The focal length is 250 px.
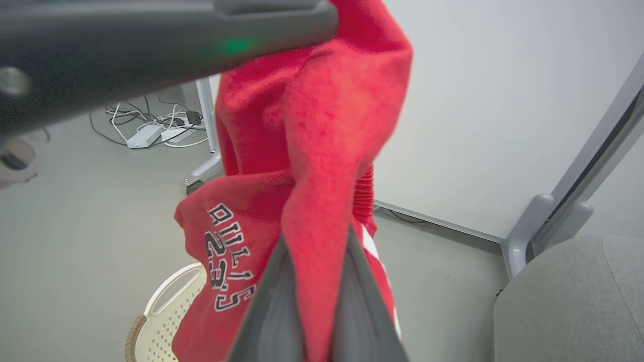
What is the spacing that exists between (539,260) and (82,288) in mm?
941

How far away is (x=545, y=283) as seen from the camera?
332 mm

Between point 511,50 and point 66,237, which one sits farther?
point 66,237

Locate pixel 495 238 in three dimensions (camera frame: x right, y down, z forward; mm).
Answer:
(472, 164, 650)

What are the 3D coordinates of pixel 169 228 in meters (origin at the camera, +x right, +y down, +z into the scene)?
(-0.444, 0.147, 0.715)

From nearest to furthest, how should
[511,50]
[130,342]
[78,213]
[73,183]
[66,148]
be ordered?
[130,342], [511,50], [78,213], [73,183], [66,148]

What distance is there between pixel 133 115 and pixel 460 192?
5.331ft

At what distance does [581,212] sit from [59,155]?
5.845 ft

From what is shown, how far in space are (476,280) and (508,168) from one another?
0.982 feet

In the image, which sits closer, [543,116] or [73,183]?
[543,116]

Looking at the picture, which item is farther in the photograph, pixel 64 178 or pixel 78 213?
pixel 64 178

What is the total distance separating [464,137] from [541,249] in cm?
37.0

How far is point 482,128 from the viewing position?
1.721ft

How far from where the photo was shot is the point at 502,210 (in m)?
0.600

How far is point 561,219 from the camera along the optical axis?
0.555m

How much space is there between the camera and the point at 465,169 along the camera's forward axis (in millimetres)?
585

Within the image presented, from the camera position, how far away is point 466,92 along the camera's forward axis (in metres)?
0.502

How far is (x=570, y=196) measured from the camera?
527 millimetres

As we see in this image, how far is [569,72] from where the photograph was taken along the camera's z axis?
1.368 ft

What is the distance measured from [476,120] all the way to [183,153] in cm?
107.9

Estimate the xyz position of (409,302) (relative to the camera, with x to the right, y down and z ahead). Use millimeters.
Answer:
(208, 292, 568)

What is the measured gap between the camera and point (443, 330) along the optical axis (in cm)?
52.0

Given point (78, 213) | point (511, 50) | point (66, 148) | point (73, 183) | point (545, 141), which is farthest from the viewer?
point (66, 148)
